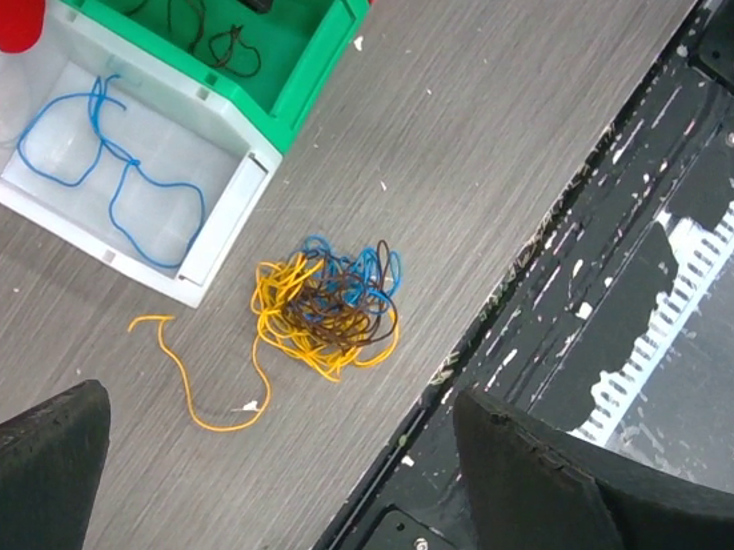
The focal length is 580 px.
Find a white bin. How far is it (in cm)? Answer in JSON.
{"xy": [192, 129], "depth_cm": 40.2}
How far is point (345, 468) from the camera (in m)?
0.433
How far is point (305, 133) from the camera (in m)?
0.424
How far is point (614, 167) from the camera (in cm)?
44.1
